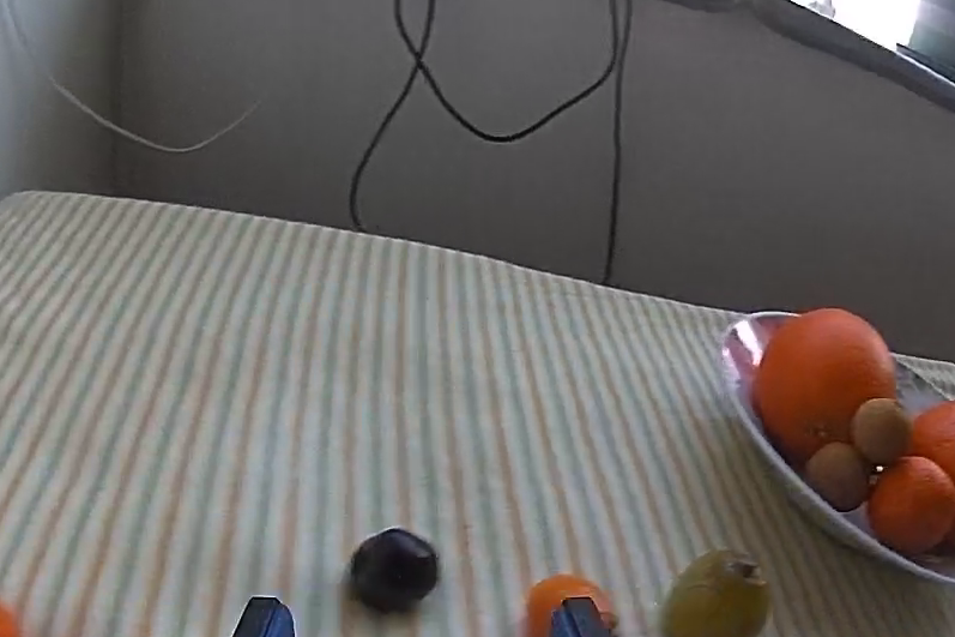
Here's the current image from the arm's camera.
Since the dark plum won't move, the floral plate @ (953,564) must go to the left in the image to meet it.
Horizontal move in the image needed to bring the dark plum to the green pear-like fruit @ (715,618): right.
